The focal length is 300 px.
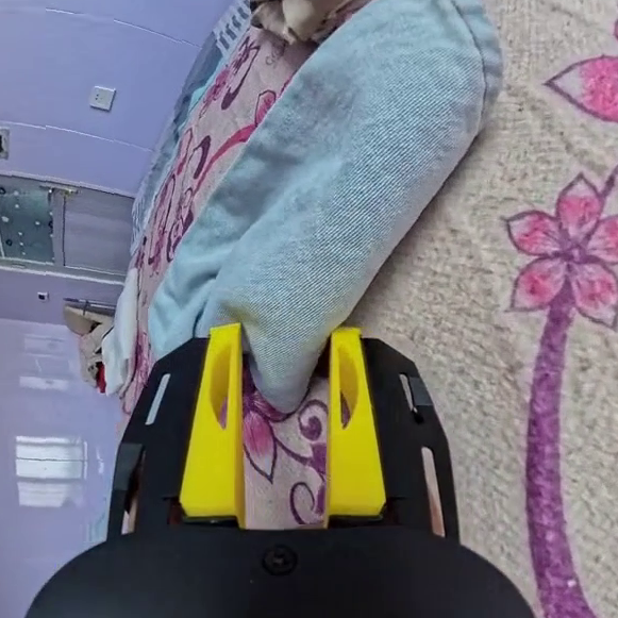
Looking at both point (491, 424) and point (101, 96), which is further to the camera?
point (101, 96)

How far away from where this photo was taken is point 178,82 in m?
1.026

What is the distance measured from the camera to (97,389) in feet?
7.627

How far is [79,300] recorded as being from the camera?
2089 mm

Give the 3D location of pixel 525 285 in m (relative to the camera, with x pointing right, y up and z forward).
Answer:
(0.089, 0.011, 0.105)

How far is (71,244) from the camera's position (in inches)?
64.70

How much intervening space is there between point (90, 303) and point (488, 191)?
2.815 m

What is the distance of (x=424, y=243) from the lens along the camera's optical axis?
14.8 centimetres

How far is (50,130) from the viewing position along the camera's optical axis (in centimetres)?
96.4

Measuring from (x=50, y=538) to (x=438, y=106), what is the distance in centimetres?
326.9

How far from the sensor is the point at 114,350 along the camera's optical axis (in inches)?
34.30

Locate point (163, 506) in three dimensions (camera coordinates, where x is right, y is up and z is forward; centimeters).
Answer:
(-3.3, -4.5, 5.4)

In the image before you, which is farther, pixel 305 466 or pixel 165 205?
pixel 165 205

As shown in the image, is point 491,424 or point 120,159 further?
point 120,159

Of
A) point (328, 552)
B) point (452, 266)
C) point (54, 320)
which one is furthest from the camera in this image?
point (54, 320)

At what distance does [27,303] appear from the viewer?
1.909 metres

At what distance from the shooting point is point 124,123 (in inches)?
43.76

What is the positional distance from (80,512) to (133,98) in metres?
3.043

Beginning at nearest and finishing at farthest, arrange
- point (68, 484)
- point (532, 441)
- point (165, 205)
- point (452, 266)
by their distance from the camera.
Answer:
point (532, 441), point (452, 266), point (165, 205), point (68, 484)

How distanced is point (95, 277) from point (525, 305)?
2552mm

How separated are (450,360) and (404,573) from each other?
0.103m

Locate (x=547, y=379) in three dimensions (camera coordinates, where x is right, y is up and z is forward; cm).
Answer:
(9.2, -2.5, 9.3)
